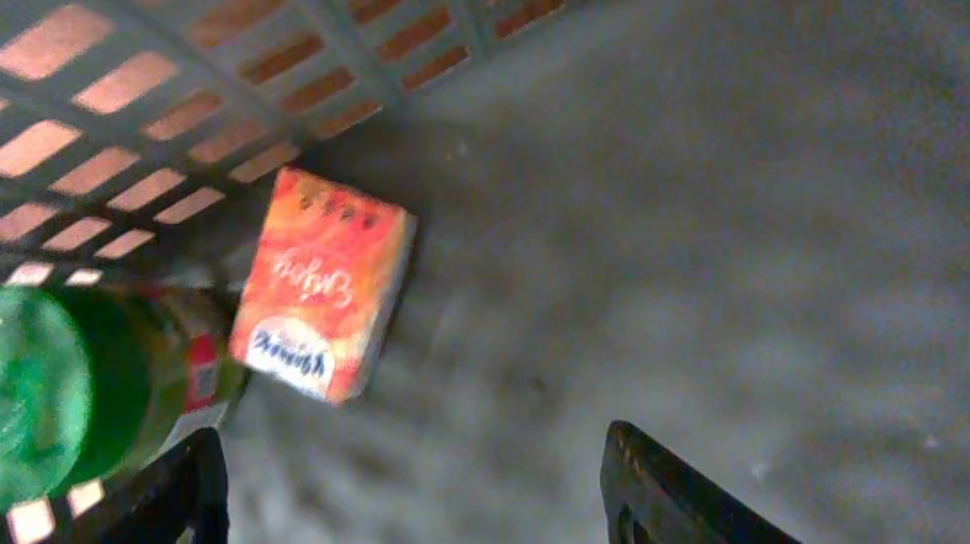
Which side of the fingers is the green round lid on, and how far over? Reply in plain English.
=> Measured sideways from the fingers, the position of the green round lid is 12.2 cm left.
Which side of the fingers is the orange box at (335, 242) on, and how far over? Reply in plain English.
=> Measured sideways from the fingers, the position of the orange box is 2.9 cm left.
What is the depth gap between the gripper fingertips and the green round lid, along the approach direction only? Reply in plain English.
=> In the gripper's forward direction, the gap from the tips to the green round lid measures 6.5 cm.
Along the gripper's forward direction, how far do the fingertips have left to the orange box? Reply in plain English.
=> For the fingertips to be even with the orange box, the arm must advance 11.5 cm.
